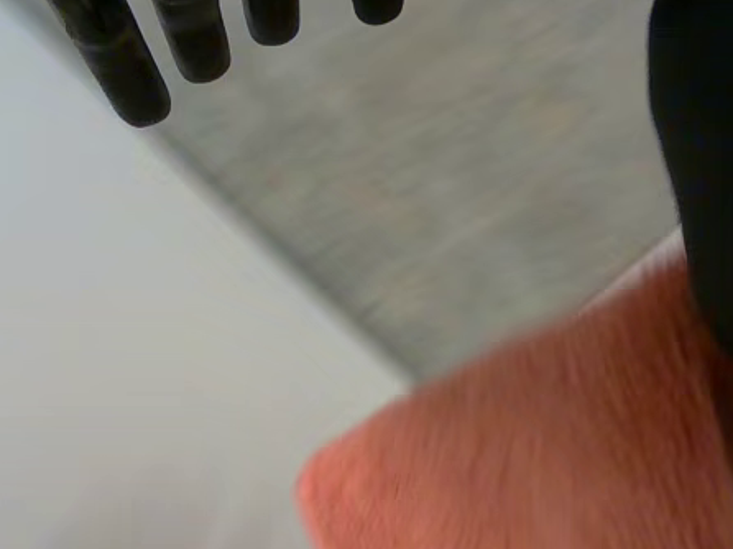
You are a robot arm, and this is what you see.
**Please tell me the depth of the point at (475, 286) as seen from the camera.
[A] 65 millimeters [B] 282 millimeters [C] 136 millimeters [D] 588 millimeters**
D

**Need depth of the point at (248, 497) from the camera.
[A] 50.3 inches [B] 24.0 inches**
B

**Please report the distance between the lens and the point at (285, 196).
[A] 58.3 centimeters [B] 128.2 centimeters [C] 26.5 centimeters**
A

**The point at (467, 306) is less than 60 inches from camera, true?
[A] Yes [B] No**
A

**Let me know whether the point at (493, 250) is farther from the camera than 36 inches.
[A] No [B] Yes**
A

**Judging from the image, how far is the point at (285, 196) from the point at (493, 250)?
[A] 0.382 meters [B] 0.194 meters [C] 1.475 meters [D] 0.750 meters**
B

